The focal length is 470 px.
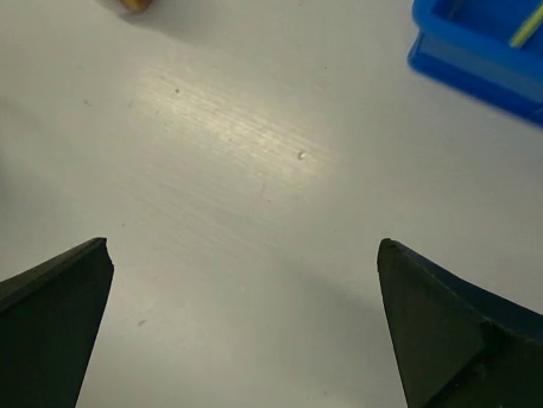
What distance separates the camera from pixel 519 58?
23.0cm

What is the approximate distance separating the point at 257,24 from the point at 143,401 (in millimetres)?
296

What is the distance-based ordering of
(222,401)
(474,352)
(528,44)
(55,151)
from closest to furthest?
(474,352) < (528,44) < (222,401) < (55,151)

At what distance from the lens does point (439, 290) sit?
0.100m

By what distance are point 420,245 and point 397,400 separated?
0.346 ft

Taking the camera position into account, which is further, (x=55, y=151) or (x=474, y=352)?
(x=55, y=151)

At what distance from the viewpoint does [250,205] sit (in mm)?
339

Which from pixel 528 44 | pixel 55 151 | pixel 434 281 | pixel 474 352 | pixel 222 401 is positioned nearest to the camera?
pixel 474 352

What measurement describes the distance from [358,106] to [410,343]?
23.2 centimetres

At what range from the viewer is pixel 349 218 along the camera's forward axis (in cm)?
32.6

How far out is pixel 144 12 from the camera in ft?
1.167

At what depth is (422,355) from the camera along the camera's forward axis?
0.110m

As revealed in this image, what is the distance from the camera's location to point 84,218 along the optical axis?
1.198 ft

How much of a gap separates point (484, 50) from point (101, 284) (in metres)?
0.210

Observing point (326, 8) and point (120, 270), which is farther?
point (120, 270)

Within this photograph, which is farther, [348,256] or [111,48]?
[111,48]

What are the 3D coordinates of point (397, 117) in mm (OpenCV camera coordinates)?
(86, -60, 320)

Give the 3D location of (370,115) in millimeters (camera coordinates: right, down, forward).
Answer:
(68, -61, 323)

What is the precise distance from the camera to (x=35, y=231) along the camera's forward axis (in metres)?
0.374

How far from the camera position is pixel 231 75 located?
1.123 feet

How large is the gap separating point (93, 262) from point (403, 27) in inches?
10.70

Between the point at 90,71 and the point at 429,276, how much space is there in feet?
1.104

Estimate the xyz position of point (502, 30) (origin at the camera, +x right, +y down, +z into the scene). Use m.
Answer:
(0.152, -0.115, 0.305)
